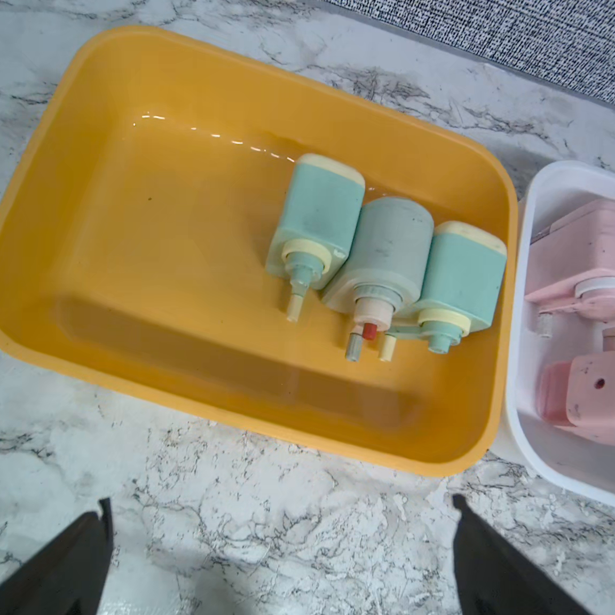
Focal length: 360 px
how wide is the yellow plastic bin, more than 22in?
a: Yes b: No
Answer: b: No
In the real world, how long is the yellow plastic bin?
a: 24.4in b: 13.8in
Answer: b: 13.8in
Guess how far the yellow plastic bin is from the lens.
a: 34.0in b: 11.5in c: 19.7in
Answer: b: 11.5in
